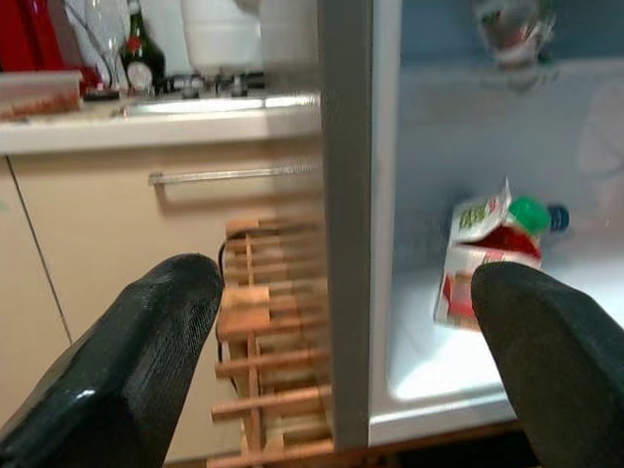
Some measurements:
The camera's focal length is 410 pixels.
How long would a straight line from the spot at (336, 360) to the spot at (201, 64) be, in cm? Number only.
82.0
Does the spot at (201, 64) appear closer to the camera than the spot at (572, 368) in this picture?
no
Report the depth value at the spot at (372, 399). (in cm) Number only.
25.3
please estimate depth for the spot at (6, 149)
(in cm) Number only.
55.6
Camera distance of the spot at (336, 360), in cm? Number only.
23.5
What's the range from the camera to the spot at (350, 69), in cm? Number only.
17.4
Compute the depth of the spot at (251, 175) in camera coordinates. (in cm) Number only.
62.9
